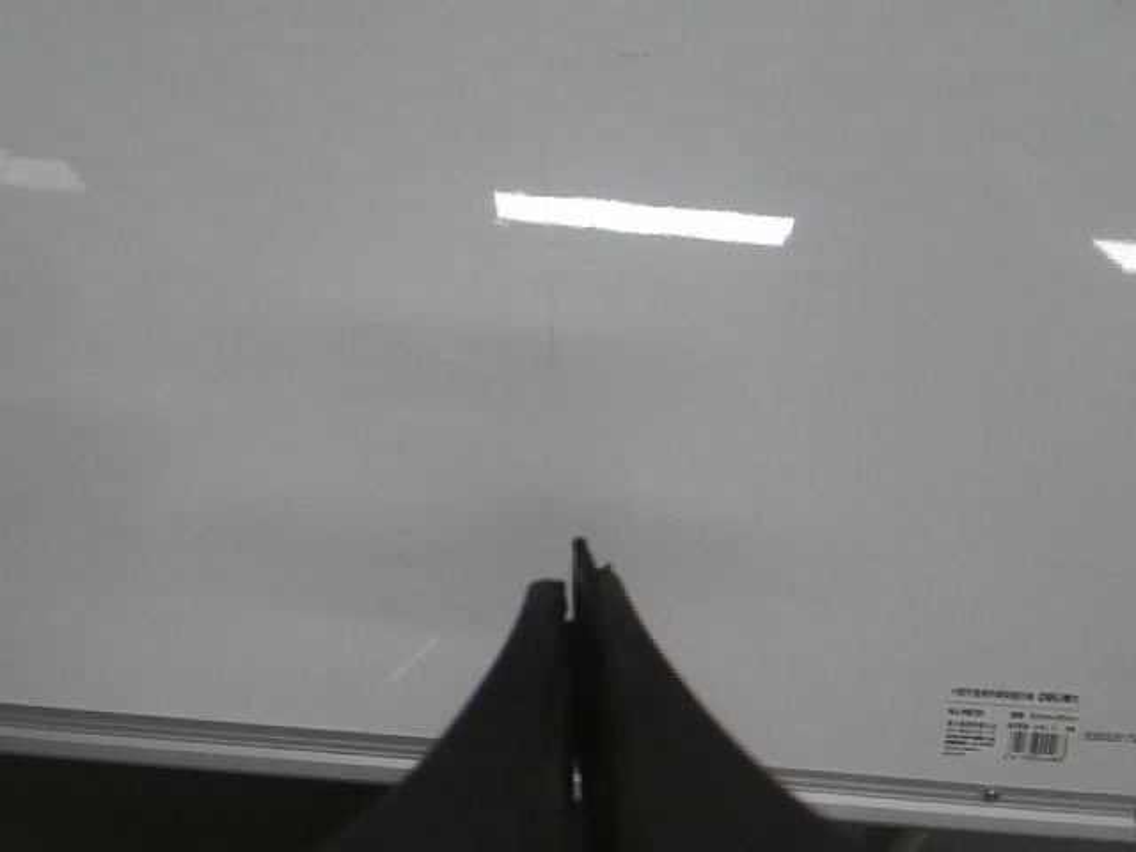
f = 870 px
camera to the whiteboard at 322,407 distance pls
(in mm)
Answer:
305 millimetres
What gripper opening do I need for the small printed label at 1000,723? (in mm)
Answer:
28 millimetres
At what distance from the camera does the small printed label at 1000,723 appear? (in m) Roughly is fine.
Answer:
0.32 metres
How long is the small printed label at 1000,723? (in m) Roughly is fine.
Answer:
0.05 metres
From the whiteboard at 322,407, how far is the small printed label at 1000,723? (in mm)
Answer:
271 millimetres
